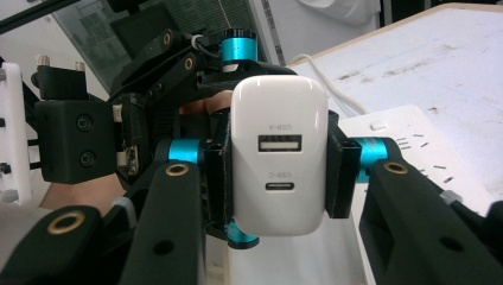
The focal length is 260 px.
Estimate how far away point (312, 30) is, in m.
1.765
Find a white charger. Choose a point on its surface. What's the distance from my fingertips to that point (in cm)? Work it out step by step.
Where the fingertips would meet: pixel (271, 157), depth ≈ 11.2 cm
White charger: pixel (280, 102), depth ≈ 9.1 cm
Ahead = object depth - fingertip depth = 9.1 - 11.2 = -2.1 cm
Right of the fingertips ≈ 0.2 cm
Down from the fingertips ≈ -2.0 cm
Total distance = sqrt(ahead^2 + right^2 + down^2) = sqrt((-2.1)^2 + 0.2^2 + (-2.0)^2) = 2.9 cm
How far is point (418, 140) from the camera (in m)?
0.223
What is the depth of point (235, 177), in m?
0.096
